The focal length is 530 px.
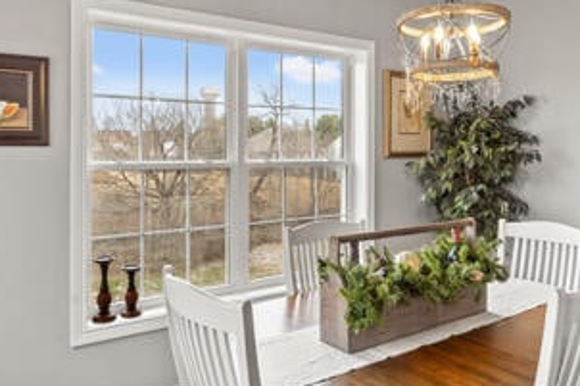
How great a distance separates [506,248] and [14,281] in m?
2.62

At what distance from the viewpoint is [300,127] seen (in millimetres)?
3555

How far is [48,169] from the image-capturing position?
258 centimetres

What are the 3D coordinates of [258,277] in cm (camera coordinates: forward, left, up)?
(341, 19, -53)

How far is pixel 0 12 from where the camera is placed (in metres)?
2.41

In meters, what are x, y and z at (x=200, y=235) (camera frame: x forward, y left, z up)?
(3.19, 0.52, -0.24)

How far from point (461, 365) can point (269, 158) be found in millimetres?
2076

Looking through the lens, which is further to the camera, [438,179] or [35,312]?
[438,179]

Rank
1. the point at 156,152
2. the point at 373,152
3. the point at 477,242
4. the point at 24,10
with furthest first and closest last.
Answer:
1. the point at 373,152
2. the point at 156,152
3. the point at 24,10
4. the point at 477,242

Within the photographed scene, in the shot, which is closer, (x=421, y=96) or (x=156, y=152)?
(x=421, y=96)

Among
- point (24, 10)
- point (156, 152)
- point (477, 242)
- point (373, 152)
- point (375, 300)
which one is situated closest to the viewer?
point (375, 300)

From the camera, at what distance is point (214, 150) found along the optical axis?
10.5 feet

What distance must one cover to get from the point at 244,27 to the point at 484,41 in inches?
77.8

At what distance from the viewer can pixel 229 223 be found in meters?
3.26

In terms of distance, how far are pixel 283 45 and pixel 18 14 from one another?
151cm

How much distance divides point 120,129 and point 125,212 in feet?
1.47

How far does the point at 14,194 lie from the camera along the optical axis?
2508mm

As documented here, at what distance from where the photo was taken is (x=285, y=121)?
3.48m

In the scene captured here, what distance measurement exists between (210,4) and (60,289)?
5.53ft

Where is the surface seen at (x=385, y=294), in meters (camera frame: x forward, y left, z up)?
(1.70, -0.31, -0.32)

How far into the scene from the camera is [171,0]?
9.31ft

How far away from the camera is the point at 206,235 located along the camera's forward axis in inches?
126

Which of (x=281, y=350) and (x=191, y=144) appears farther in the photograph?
(x=191, y=144)
